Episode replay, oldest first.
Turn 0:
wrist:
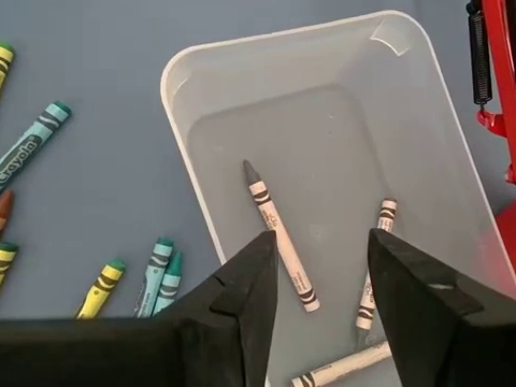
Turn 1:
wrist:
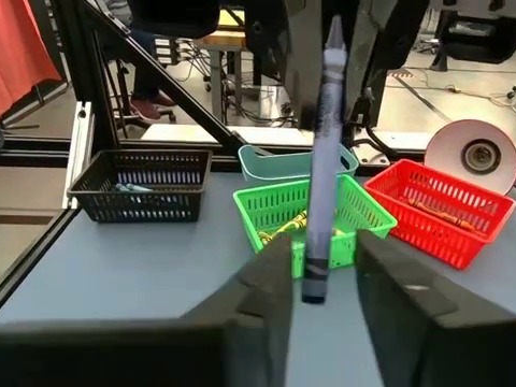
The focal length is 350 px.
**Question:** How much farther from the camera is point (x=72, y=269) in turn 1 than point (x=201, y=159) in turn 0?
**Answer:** 0.188 meters

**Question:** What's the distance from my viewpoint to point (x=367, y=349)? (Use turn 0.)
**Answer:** around 0.200 meters

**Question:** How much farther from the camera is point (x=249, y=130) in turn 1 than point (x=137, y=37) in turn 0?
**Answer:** 0.488 meters

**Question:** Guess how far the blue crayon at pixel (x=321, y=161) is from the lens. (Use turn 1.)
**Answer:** around 0.109 meters

